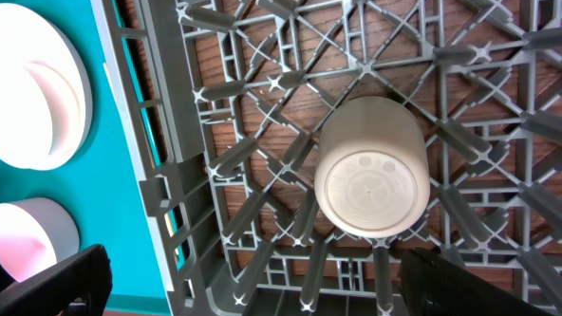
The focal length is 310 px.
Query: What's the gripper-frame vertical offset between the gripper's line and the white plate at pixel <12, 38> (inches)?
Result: Up: 1.8 in
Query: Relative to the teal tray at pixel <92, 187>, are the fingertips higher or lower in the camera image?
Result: Lower
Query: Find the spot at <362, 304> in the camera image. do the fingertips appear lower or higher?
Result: Higher
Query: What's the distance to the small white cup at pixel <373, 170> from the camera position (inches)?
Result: 6.0 in
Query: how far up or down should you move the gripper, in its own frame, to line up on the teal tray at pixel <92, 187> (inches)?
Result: Down: 5.1 in
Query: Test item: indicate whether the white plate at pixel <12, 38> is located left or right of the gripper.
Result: Left
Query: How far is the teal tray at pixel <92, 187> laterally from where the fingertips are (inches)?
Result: Left: 8.0 in
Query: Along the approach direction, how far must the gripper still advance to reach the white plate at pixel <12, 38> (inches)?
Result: 10.4 in
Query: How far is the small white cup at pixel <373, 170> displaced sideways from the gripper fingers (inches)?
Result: Right: 2.3 in
